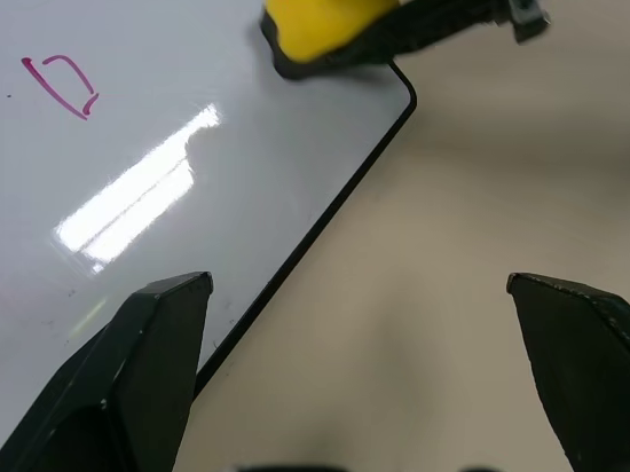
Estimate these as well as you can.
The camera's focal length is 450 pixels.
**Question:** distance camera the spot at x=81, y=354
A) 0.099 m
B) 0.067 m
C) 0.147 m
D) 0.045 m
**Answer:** B)

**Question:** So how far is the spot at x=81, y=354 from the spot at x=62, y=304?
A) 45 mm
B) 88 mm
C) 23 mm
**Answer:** B)

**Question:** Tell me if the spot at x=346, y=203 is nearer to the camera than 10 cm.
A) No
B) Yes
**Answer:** A)

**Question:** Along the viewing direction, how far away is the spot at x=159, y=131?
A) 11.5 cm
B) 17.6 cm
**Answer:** B)

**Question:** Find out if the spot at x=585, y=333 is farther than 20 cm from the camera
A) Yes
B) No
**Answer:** B)

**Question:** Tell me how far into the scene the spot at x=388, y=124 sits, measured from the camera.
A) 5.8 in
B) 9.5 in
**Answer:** B)

